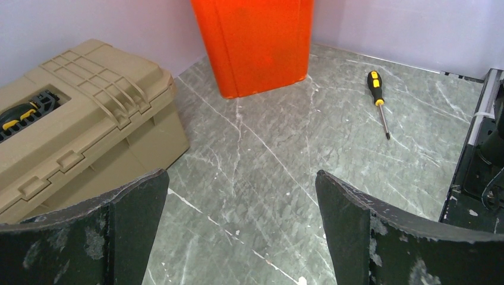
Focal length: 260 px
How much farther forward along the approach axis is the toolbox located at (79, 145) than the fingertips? About 132 mm along the axis.
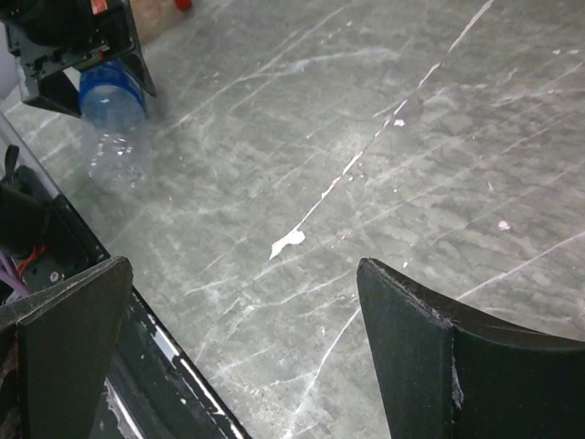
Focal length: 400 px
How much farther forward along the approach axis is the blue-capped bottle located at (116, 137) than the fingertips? About 230 mm along the axis.
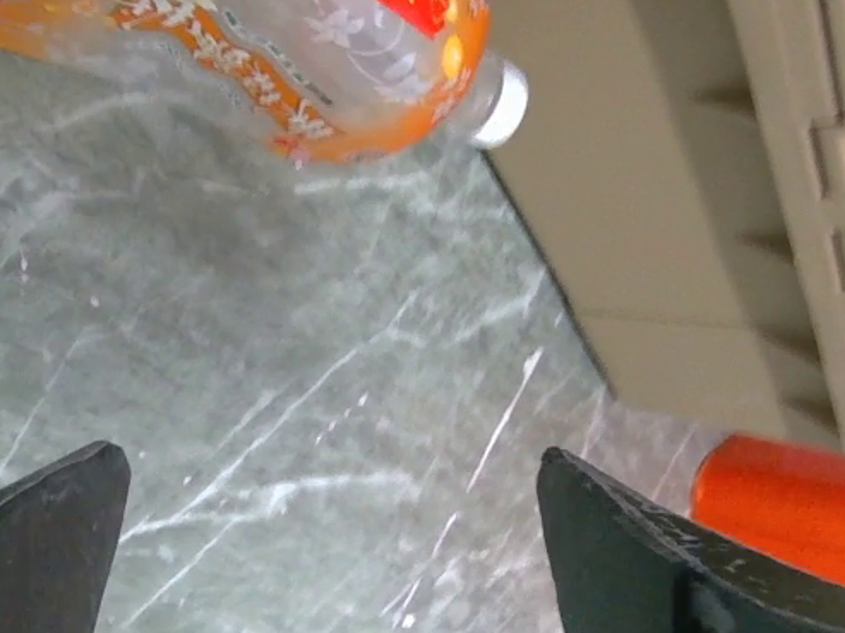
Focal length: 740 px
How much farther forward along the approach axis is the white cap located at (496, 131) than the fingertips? About 161 mm along the axis.
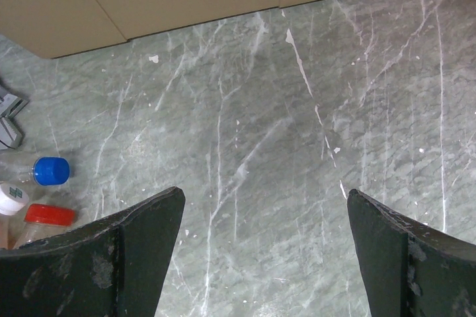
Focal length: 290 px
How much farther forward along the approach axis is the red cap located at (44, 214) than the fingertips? About 56 mm along the axis.
